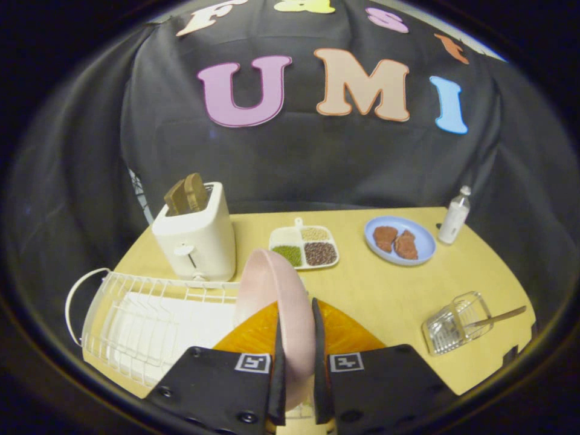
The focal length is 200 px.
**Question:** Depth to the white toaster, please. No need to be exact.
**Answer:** 29 centimeters

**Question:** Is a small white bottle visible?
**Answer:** yep

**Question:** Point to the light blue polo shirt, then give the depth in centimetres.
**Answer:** not visible

